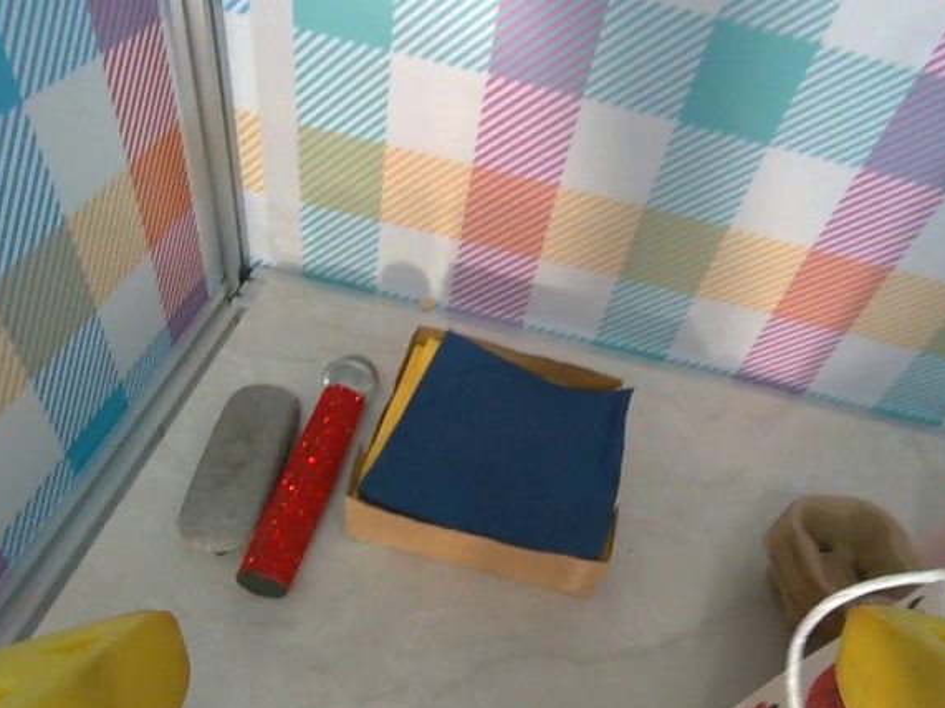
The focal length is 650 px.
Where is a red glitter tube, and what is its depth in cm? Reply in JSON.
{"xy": [302, 487], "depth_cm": 50.6}
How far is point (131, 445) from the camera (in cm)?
57.3
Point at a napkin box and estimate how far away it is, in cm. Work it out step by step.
Location: (500, 455)
Edges: (376, 428), (617, 490)
Size in pixels = sqrt((617 - 376)^2 + (490 - 428)^2) = 249 px
Actual size ≈ 21.4 cm
Depth = focal length * actual size / size in pixels = 650 * 21.4 / 249 = 55.9 cm
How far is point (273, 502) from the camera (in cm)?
49.6
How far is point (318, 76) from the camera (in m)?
0.595
